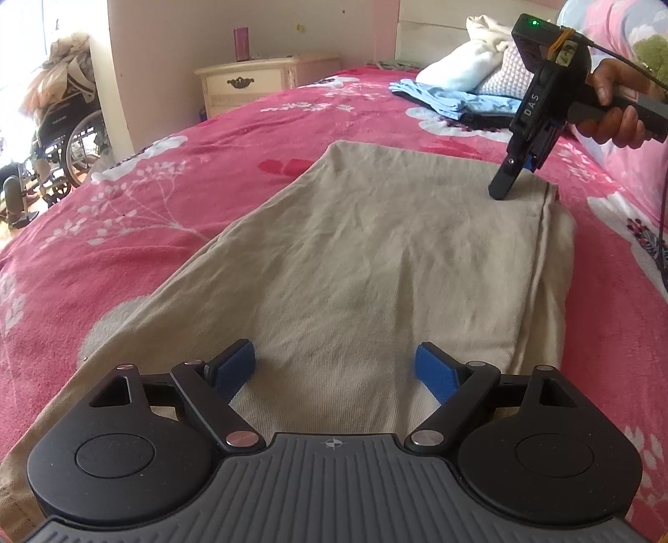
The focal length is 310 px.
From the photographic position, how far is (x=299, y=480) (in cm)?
4.7

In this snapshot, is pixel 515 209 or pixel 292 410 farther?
pixel 515 209

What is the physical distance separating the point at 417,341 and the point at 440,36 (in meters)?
1.207

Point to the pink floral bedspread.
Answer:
(167, 209)

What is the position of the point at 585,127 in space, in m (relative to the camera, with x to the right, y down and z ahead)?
(0.239, -0.142, 0.203)

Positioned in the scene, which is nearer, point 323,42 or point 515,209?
point 515,209

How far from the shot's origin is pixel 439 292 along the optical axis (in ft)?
0.576

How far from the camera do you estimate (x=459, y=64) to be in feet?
1.903

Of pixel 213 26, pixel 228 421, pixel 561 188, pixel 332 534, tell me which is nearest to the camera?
pixel 332 534

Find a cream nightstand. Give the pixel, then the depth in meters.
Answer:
(259, 79), 1.011 meters

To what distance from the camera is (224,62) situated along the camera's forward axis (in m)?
1.222

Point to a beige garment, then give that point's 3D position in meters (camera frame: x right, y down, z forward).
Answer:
(376, 251), at (0.026, -0.016, 0.202)

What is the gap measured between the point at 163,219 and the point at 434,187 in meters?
0.252

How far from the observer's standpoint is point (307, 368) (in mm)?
147

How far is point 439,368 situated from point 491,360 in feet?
0.149

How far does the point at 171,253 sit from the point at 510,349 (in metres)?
0.238

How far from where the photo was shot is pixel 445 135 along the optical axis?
0.438 m

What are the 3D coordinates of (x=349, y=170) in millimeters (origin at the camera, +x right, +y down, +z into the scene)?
(13, -99, 284)

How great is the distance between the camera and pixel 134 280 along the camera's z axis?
0.655 feet

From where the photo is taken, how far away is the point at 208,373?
0.096 m

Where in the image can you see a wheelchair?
[63, 138]
